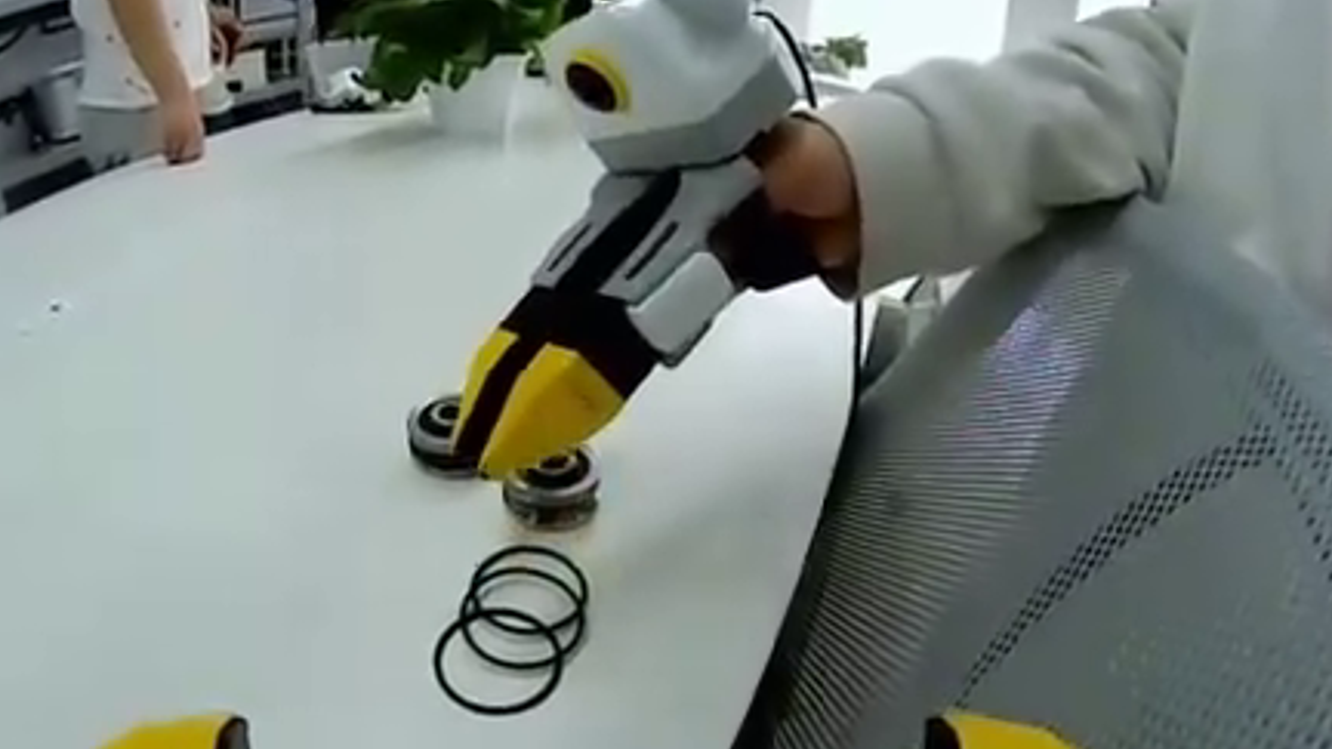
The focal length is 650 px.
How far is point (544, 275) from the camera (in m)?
0.244
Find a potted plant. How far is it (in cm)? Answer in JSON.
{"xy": [451, 20], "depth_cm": 72.9}
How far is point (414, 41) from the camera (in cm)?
74.9
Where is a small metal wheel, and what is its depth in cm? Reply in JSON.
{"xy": [553, 497], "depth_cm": 25.8}
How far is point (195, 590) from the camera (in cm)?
21.7
